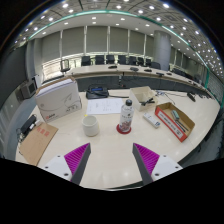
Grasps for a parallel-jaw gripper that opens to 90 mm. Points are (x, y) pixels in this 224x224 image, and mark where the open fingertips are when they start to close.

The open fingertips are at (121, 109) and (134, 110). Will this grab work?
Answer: No

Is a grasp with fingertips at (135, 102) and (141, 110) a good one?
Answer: No

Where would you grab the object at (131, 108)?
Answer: [[121, 104], [134, 106]]

